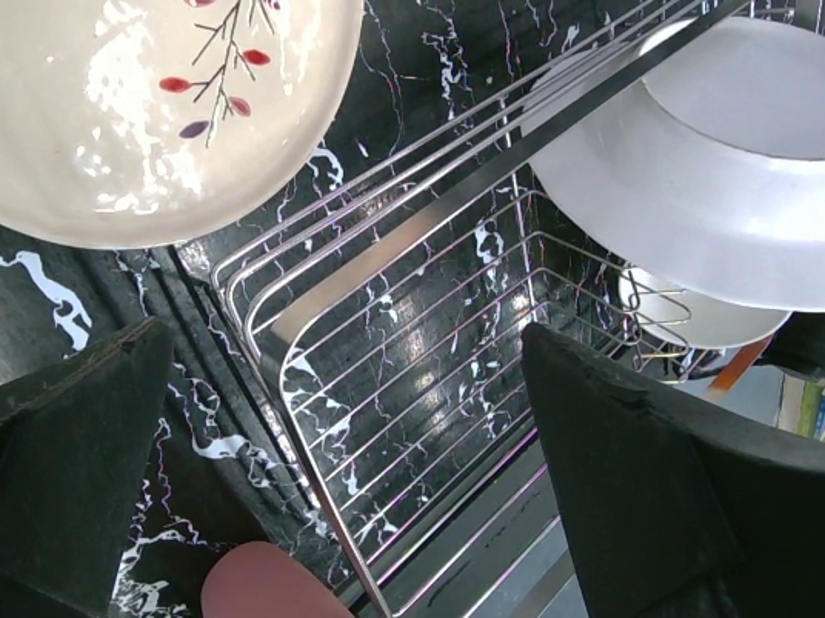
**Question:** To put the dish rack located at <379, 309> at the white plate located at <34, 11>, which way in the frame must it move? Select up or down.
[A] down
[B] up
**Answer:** B

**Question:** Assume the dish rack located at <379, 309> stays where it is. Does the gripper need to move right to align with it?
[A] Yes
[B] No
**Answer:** A

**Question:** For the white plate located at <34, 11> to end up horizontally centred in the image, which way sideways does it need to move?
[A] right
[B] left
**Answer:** A

